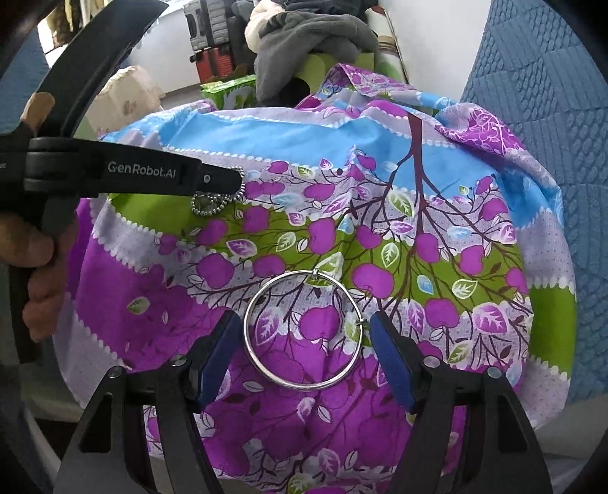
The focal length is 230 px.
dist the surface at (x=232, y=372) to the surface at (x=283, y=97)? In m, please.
0.610 m
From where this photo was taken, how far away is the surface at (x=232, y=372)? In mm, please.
105 mm
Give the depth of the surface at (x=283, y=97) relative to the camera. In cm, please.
50.3 cm
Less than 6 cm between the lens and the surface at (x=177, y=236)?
no
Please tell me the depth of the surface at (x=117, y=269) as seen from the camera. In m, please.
0.135 m
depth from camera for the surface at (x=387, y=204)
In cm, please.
16.5 cm
